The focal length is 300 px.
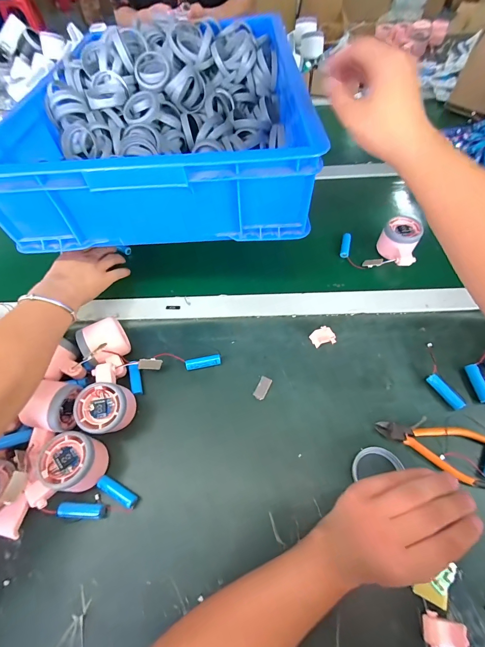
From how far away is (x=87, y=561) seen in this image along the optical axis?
0.320m

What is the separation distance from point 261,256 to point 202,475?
1.166 ft

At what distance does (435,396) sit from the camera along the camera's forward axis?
0.396 metres

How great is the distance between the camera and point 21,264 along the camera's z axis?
695mm

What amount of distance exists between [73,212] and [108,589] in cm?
42.9

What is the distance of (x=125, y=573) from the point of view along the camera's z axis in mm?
314

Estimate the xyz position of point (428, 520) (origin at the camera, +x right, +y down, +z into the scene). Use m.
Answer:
(0.139, 0.146, 0.224)

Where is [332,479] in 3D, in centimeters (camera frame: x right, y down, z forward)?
(10.5, 18.2, 35.2)

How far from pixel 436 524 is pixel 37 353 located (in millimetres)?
398

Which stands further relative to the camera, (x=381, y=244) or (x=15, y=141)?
(x=381, y=244)

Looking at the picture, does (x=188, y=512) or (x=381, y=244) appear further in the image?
(x=381, y=244)

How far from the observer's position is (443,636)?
0.891 feet

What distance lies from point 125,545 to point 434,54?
1527 mm

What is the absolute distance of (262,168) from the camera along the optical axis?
326 millimetres

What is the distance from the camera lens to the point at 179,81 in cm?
48.9

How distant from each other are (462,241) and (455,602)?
341 mm

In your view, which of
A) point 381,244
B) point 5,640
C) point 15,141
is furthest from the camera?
point 381,244

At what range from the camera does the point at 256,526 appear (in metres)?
0.331

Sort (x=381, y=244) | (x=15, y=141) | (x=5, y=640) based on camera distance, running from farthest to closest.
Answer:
(x=381, y=244) → (x=15, y=141) → (x=5, y=640)

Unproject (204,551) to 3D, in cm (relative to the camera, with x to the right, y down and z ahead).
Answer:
(-4.1, 24.4, 32.3)

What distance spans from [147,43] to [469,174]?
59.4 centimetres

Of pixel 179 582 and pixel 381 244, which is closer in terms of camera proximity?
pixel 179 582

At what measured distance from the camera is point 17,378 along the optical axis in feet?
0.989
